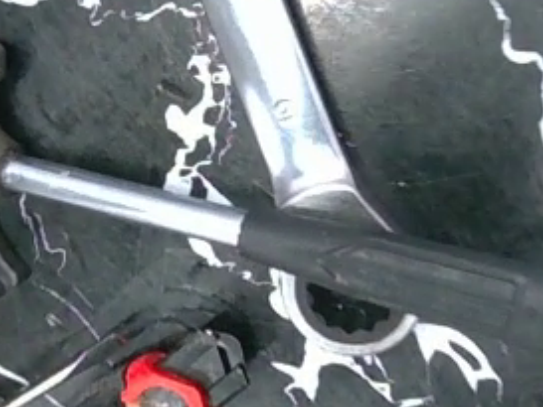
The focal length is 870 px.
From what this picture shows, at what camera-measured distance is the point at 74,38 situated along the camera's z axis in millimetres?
222

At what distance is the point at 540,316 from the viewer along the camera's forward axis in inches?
7.38

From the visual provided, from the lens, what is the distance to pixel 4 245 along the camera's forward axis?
0.242m

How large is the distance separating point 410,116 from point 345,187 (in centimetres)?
2.3

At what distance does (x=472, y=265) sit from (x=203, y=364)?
76 mm

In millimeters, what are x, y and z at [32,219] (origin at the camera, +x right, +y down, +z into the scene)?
(-64, 5, 239)

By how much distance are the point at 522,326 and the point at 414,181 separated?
0.145 ft

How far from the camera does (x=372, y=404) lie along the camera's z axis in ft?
0.750

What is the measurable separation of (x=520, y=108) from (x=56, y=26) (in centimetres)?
11.4

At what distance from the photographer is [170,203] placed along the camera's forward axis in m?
0.213

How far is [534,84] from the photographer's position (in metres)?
0.197

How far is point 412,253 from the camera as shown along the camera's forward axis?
0.198 meters

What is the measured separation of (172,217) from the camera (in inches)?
8.38

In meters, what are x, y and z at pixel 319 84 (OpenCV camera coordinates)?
(0.012, -0.028, 0.209)

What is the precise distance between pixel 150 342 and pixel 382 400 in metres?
0.066

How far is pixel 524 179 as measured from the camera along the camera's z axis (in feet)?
0.666

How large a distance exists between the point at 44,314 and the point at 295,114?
0.316 ft

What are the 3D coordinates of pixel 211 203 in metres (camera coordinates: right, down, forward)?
(-0.014, 0.000, 0.214)
